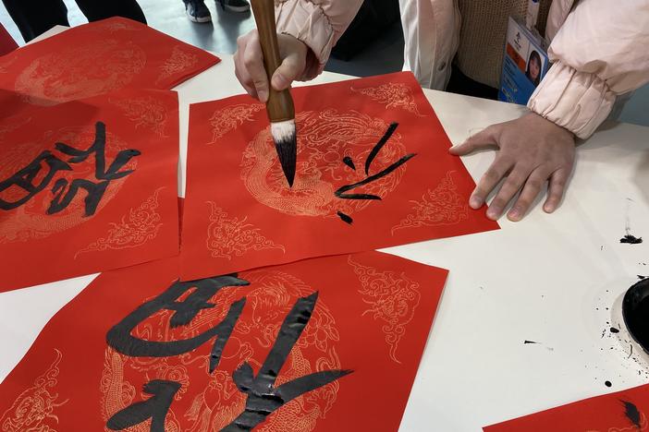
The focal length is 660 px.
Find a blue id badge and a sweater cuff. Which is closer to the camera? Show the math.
Blue id badge: at (522, 62), depth ≈ 86.3 cm
Sweater cuff: at (572, 100), depth ≈ 75.8 cm
Comparison: 75.8 < 86.3
Answer: sweater cuff
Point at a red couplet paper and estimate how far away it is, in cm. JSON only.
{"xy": [334, 178], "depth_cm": 78.0}
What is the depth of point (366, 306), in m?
0.650
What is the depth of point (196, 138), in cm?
86.0
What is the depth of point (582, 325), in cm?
62.1
